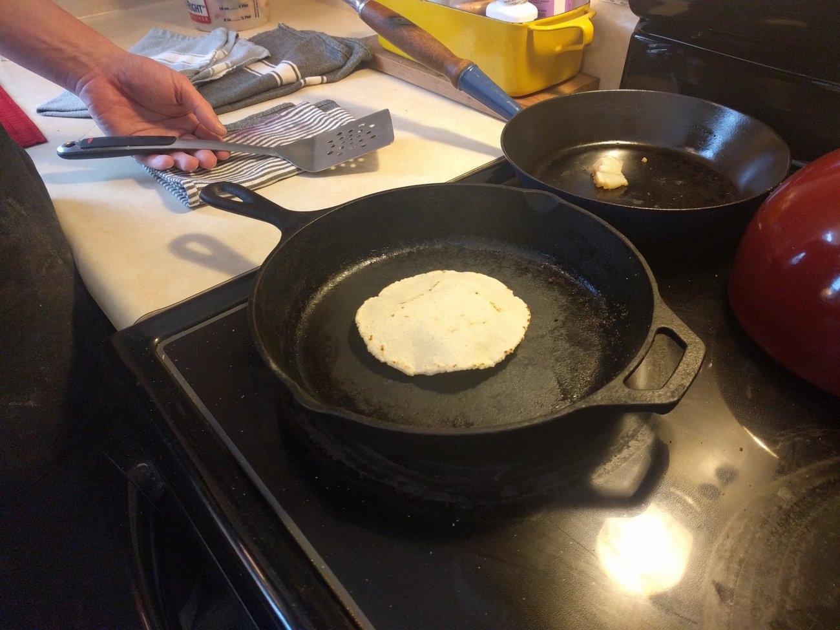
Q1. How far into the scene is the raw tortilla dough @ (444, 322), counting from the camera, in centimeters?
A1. The camera is separated from the raw tortilla dough @ (444, 322) by 50.9cm.

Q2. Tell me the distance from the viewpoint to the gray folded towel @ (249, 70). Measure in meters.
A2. Relative to the camera, the gray folded towel @ (249, 70) sits at a depth of 0.863m.

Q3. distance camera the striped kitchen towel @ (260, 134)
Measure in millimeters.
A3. The estimated depth of the striped kitchen towel @ (260, 134) from the camera is 745mm.

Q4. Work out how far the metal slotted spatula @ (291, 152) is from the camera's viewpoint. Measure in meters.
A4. The metal slotted spatula @ (291, 152) lies at roughly 0.694m from the camera.

